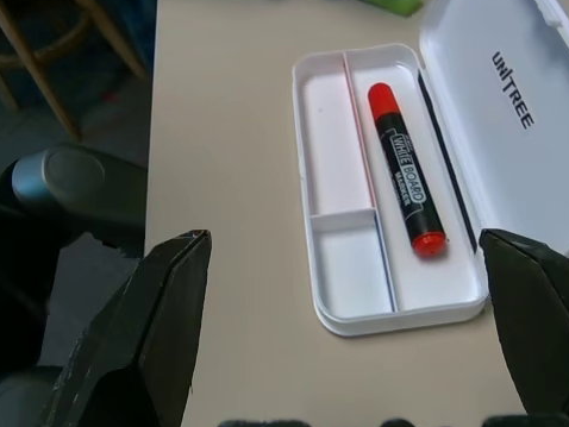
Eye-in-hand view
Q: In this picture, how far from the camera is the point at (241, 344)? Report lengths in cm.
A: 23 centimetres.
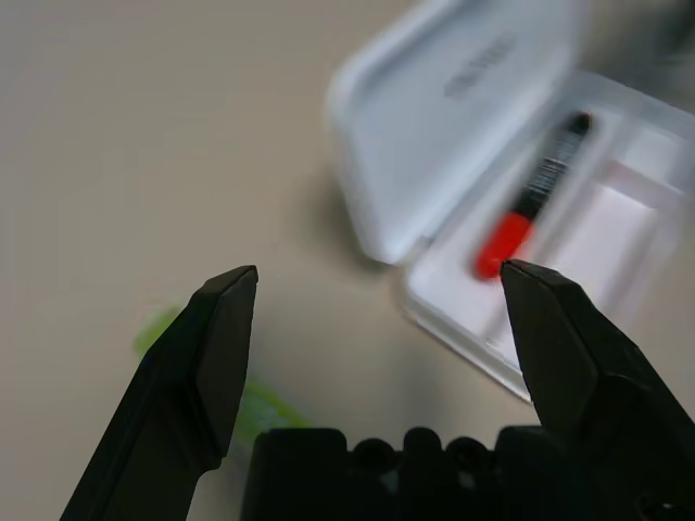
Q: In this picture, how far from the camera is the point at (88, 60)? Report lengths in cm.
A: 28 centimetres.
